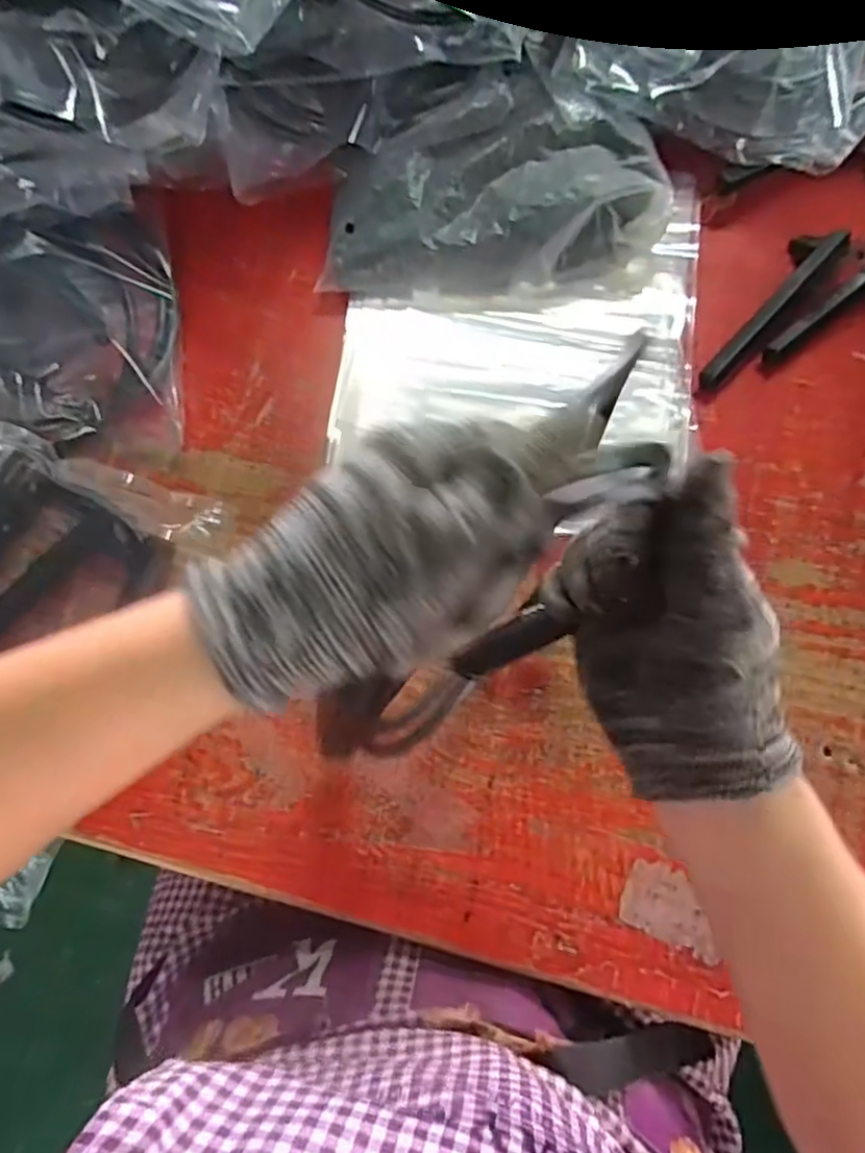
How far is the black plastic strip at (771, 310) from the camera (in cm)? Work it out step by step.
Opposite edges: (845, 231), (697, 390)
Real size ≈ 17.4 cm
Size in the image = √((845 - 697)² + (390 - 231)²) = 217 px
Focal length ≈ 680 px
Depth = focal length · real size / size in the image = 680 · 17.4 / 217 = 54.5 cm
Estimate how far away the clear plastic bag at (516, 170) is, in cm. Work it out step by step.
Opposite edges: (336, 190), (672, 190)
Real size ≈ 27.9 cm
Size in the image = 672 - 336 = 336 px
Depth = focal length · real size / size in the image = 680 · 27.9 / 336 = 56.5 cm
